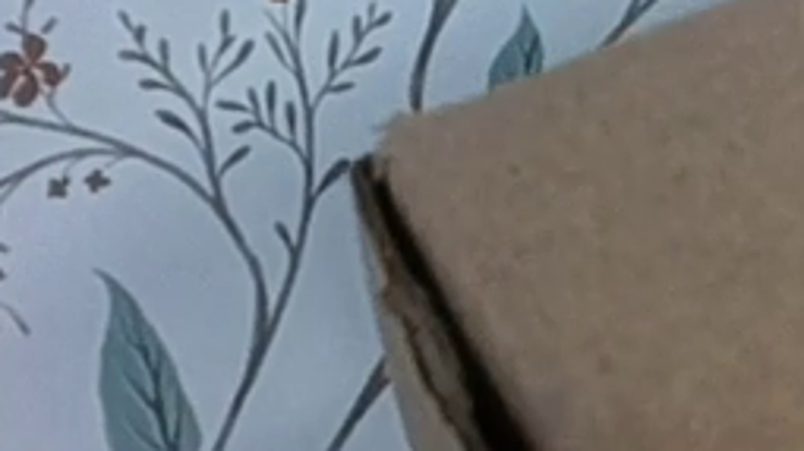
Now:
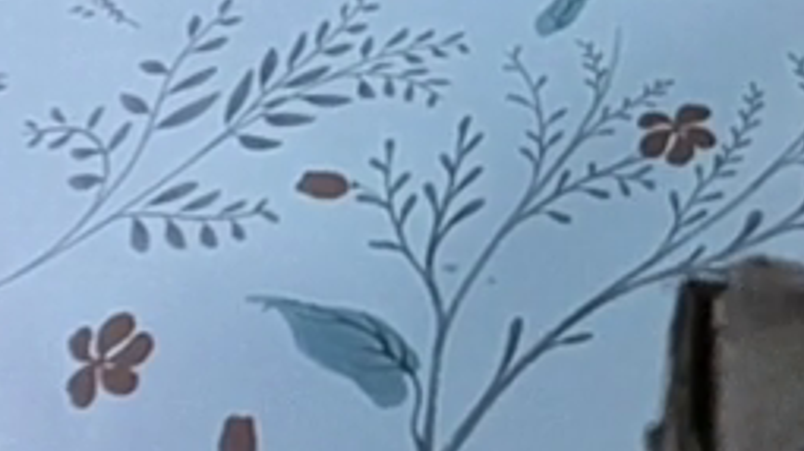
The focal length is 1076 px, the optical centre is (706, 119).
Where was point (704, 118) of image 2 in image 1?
out of view
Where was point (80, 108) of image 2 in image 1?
out of view
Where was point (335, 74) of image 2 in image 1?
out of view
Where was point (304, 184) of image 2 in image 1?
out of view
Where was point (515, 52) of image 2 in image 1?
out of view
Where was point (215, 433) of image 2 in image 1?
out of view
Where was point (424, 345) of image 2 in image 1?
out of view
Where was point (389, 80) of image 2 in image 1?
out of view
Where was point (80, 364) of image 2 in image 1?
out of view
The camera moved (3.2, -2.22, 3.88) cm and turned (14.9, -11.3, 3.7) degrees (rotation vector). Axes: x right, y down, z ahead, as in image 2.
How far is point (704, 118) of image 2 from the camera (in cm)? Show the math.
Same point in image 1: out of view, so can't triangulate
Depth by eye ≈ 19.2 cm
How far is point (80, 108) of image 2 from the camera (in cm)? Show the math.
Same point in image 1: out of view, so can't triangulate
Depth by eye ≈ 18.6 cm
